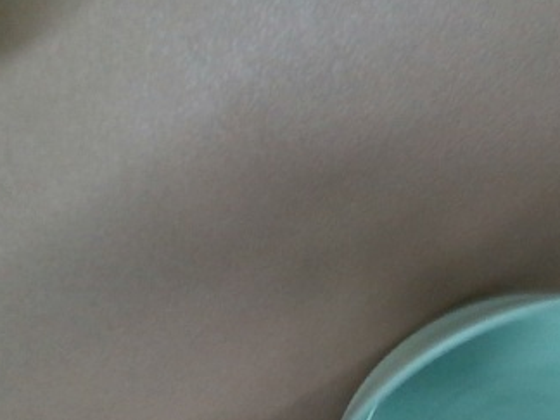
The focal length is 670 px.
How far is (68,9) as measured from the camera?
0.154 meters

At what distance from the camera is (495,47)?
0.148 metres

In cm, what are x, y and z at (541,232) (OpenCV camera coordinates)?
(6.2, 0.5, 15.3)

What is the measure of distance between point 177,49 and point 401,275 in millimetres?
72

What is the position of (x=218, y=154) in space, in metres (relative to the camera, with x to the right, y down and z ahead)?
(-0.013, -0.012, 0.156)

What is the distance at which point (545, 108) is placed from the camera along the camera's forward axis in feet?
0.489

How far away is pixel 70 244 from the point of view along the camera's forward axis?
16.1cm

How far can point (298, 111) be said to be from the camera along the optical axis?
0.153 metres

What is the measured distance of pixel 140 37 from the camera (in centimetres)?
15.3

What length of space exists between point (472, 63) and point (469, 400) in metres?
0.084

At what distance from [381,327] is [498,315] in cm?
3.1

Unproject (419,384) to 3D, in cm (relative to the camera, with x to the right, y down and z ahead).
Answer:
(3.5, 4.4, 16.5)

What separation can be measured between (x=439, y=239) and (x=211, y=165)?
0.055 metres

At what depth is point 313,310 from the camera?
15.9cm

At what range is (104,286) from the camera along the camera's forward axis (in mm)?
162

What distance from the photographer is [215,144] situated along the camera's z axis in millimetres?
155

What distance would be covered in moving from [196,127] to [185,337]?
50 millimetres

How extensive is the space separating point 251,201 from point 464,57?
58mm
